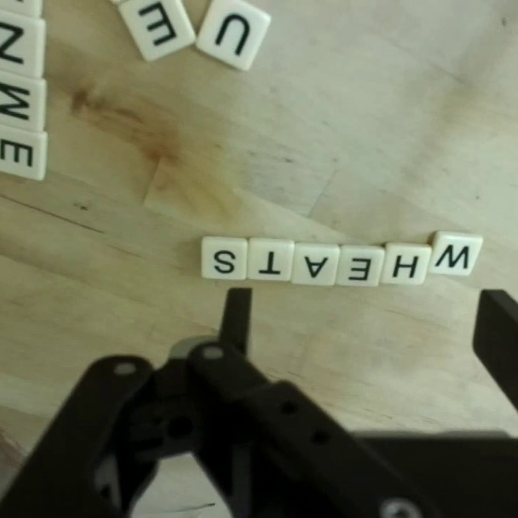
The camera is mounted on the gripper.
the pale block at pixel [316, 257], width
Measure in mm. 18 mm
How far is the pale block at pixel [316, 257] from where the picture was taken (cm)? 21.7 cm
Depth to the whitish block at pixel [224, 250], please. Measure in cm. 21.4 cm
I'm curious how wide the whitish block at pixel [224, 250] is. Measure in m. 0.019 m
